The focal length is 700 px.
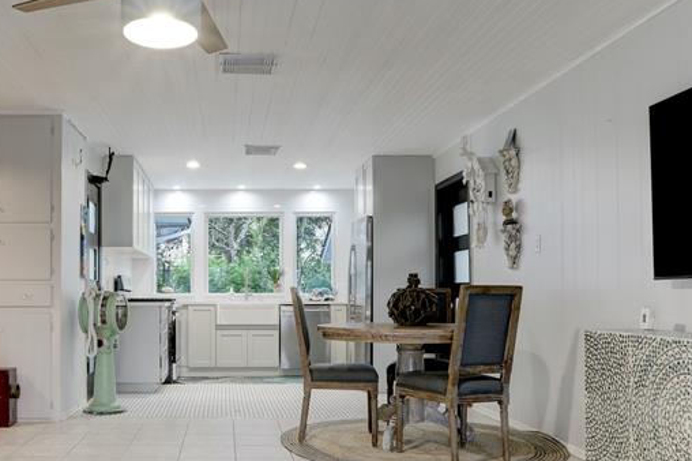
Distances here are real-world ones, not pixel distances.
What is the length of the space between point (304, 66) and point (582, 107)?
1.69m

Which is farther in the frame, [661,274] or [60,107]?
[60,107]

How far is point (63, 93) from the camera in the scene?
4.72m

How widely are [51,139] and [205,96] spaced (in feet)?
4.25

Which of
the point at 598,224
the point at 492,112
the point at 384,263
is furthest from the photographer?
the point at 384,263

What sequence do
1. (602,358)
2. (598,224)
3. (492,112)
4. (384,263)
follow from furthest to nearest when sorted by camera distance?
(384,263) → (492,112) → (598,224) → (602,358)

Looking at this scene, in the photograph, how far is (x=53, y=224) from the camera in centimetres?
509

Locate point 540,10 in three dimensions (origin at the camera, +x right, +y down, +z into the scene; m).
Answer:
(0.92, -1.07, 3.73)

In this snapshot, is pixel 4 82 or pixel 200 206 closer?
pixel 4 82

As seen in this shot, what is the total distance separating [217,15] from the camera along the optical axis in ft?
11.6

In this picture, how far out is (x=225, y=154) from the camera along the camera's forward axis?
7129 millimetres

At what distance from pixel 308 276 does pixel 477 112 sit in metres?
4.41

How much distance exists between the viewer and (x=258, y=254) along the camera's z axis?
955 centimetres

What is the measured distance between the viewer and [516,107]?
18.2ft

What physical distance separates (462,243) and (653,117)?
3345 millimetres

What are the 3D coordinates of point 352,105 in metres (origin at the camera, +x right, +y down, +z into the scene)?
(0.02, -0.93, 5.41)

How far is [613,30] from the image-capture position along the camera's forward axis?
4105mm

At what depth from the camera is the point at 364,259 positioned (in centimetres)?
752

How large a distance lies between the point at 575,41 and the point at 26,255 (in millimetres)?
3959

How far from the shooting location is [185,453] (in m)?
4.10

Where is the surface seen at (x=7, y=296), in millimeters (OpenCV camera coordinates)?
(-2581, 500, 4997)

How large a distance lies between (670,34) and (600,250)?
1.20 m
